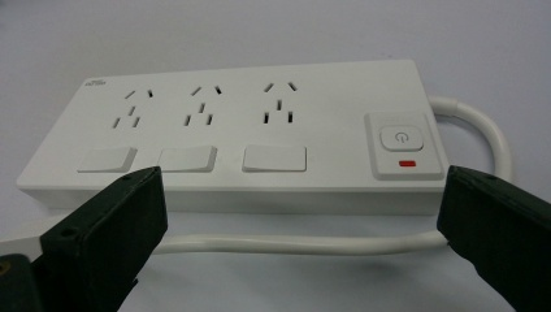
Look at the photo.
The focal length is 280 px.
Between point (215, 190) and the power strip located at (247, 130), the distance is 3.5 cm.
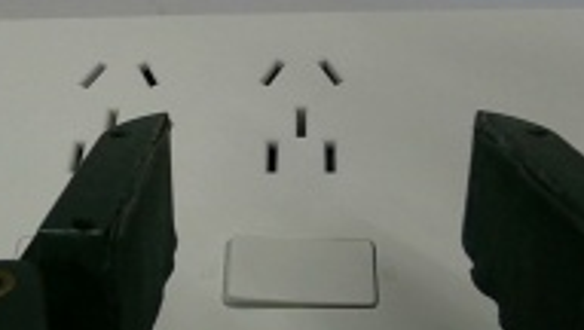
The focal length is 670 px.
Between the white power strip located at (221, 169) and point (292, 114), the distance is 2.1 cm.
